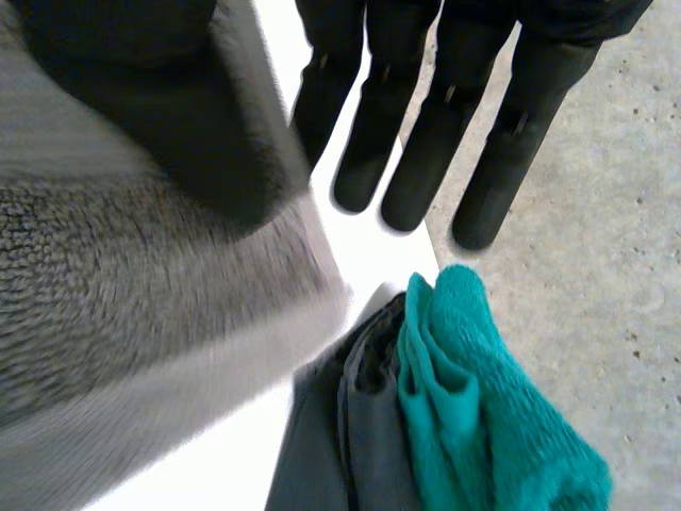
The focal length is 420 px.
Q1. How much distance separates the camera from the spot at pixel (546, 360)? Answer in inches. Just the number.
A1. 22.1

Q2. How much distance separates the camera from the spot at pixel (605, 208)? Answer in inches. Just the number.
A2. 19.4

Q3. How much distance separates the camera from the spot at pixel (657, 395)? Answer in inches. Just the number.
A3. 20.4

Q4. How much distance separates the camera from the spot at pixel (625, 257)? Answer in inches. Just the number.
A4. 19.5

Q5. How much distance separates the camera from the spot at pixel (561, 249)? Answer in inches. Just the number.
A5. 20.6

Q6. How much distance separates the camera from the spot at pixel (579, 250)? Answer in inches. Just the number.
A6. 20.3

